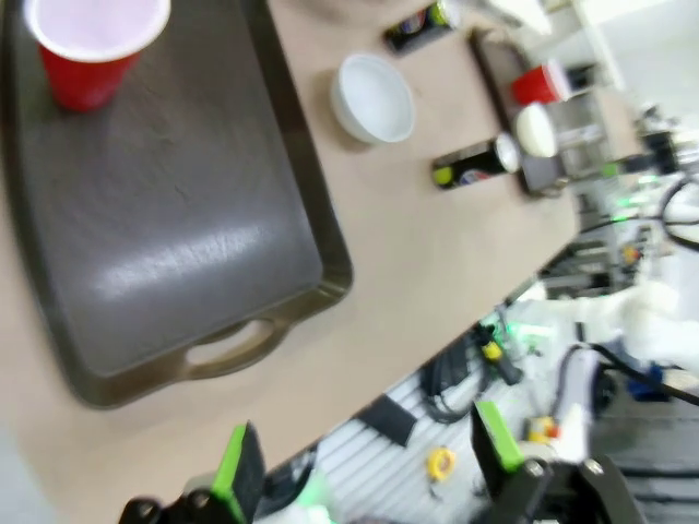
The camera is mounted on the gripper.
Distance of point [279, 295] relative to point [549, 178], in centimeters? 77.4 centimeters
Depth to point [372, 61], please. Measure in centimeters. 43.0 centimeters
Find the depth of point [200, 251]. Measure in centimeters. 32.2 centimeters
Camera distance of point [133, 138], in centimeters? 28.7 centimeters
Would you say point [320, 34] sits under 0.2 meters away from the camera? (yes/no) no
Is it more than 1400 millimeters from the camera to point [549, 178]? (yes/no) no
